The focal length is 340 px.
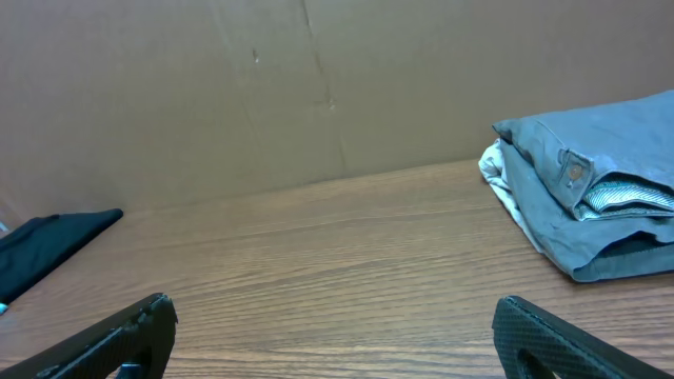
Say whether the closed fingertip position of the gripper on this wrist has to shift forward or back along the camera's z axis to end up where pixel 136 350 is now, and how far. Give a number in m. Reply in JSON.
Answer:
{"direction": "back", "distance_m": 0.017}

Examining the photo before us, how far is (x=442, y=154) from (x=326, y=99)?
227mm

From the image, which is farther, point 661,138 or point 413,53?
point 413,53

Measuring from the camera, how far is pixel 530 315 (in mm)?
79

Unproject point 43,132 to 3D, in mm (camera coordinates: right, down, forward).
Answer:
(-588, -113, 684)

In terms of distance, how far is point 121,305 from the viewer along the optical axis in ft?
1.469

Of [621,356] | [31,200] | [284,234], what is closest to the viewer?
[621,356]

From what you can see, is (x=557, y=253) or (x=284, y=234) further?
(x=284, y=234)

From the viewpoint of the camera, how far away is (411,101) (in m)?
0.574

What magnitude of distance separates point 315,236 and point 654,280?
36.4cm

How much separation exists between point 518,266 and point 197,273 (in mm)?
405

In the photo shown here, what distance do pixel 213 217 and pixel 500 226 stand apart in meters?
0.480

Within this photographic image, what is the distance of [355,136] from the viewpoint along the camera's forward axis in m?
0.614

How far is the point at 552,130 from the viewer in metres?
0.396

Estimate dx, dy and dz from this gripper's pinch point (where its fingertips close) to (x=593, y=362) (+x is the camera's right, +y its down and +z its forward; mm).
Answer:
(46, -4, -35)

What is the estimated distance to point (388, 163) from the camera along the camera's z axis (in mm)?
632

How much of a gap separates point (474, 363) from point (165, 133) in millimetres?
628

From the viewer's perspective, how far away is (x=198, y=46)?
0.567 metres

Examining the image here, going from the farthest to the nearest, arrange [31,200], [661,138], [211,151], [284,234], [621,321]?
[31,200]
[211,151]
[284,234]
[661,138]
[621,321]

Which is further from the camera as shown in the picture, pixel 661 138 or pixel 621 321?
pixel 661 138

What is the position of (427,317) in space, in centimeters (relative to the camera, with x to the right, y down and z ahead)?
(8.7, 12.1, 31.8)

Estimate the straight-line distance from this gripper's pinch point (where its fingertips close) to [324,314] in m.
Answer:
0.274

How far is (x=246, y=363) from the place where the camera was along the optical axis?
1.044 ft

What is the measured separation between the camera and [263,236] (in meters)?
0.528

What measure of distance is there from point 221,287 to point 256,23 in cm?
40.4

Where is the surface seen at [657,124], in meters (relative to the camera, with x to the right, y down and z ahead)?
(0.364, -0.071, 0.381)

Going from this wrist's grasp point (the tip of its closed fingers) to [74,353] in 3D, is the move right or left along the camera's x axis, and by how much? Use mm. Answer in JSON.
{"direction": "left", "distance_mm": 47}
